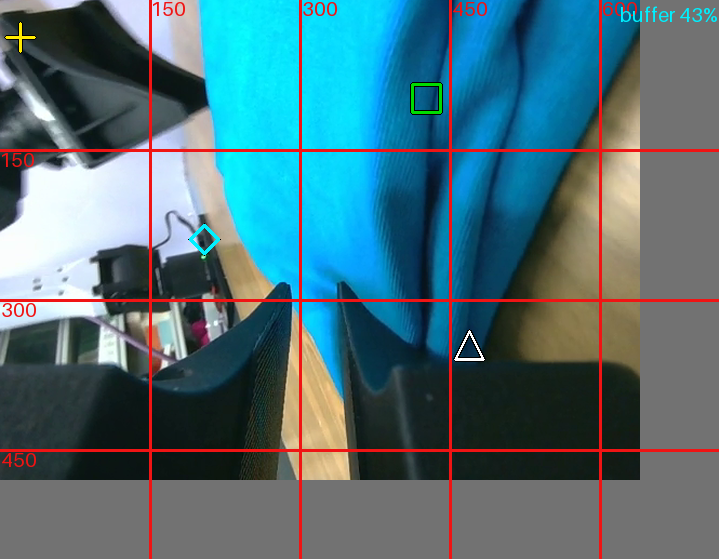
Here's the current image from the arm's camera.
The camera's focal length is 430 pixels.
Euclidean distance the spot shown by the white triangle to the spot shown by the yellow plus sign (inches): 12
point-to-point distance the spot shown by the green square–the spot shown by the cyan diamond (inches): 22
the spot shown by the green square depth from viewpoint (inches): 3
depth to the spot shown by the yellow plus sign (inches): 10
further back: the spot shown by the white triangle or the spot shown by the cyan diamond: spot shown by the cyan diamond
